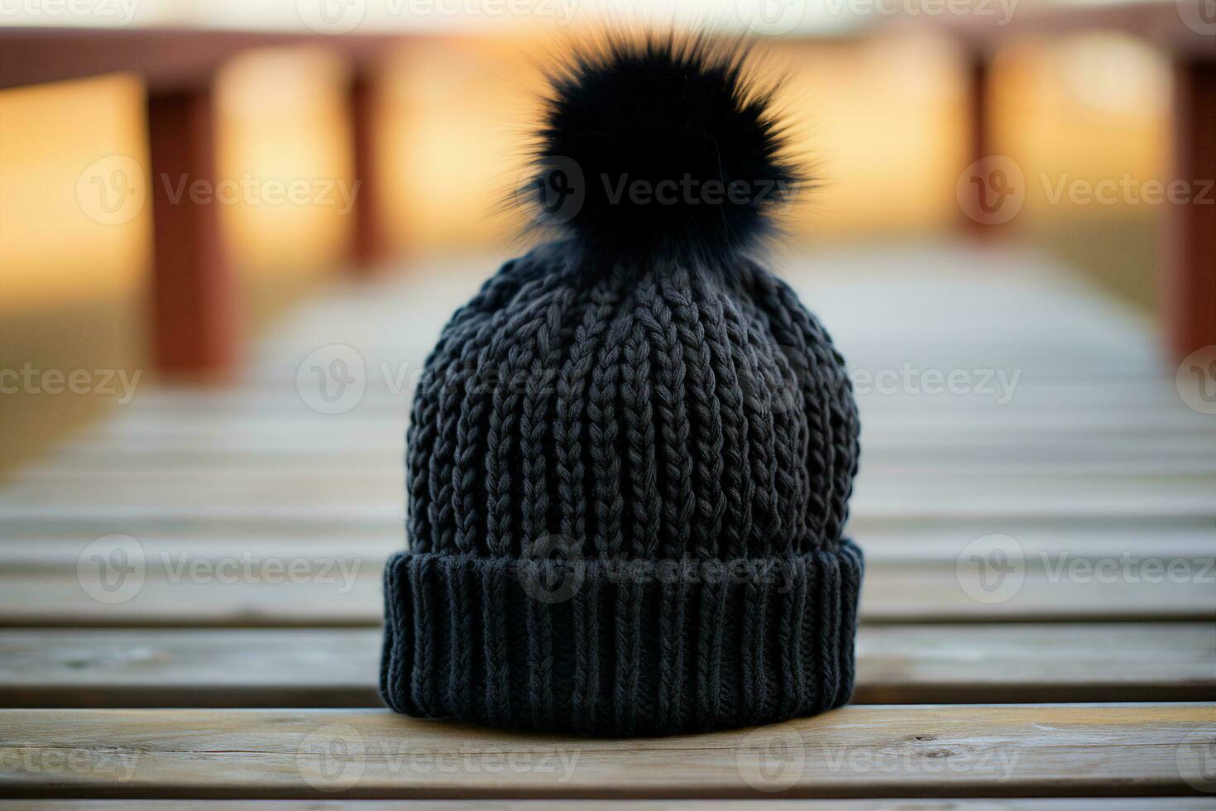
Operator: Say the depth of pixel (x=788, y=367).
Robot: I'd estimate 949 mm.
Operator: Depth of the faux fur pompom at (x=659, y=152) from the viewer?
Robot: Roughly 923 mm from the viewpoint.
Operator: The beanie cuff at (x=618, y=642): more than 2000 mm from the lens or not? Reply YES or NO.
Robot: NO
Operator: i need the depth for pixel (x=658, y=175)
Robot: Roughly 928 mm from the viewpoint.
Operator: Find the distance between pixel (x=889, y=688) and the camera.
Robot: Pixel (x=889, y=688) sits about 1007 mm away.
Operator: how far away is pixel (x=152, y=688) from the camera in this shot
Robot: Somewhere near 1017 mm.
